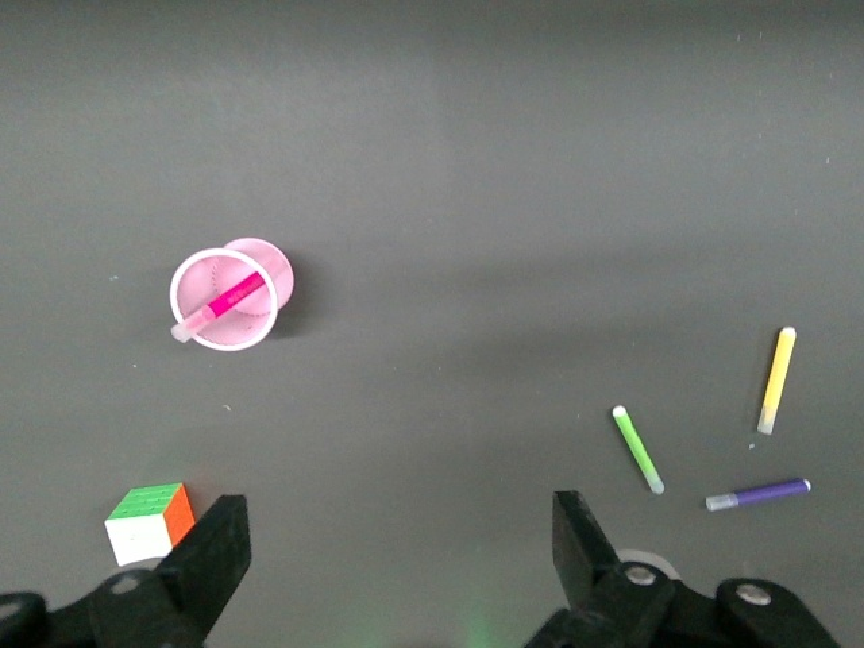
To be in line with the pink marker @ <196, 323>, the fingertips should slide eight inches to the left.
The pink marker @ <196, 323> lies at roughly eighteen inches from the camera.
